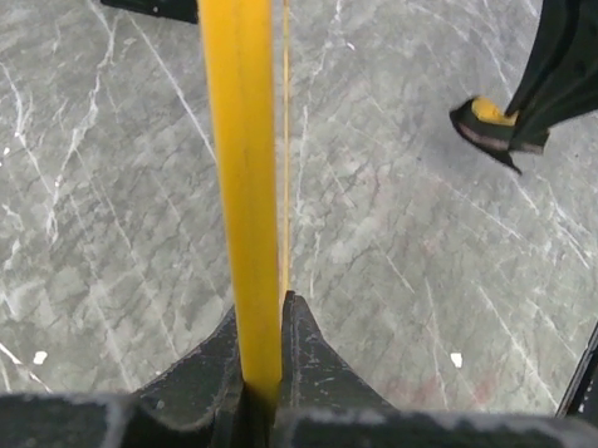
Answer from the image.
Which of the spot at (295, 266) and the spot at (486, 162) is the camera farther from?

The spot at (486, 162) sits farther back.

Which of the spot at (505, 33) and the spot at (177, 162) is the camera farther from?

The spot at (505, 33) sits farther back.

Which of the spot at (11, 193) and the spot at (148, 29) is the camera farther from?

The spot at (148, 29) sits farther back.

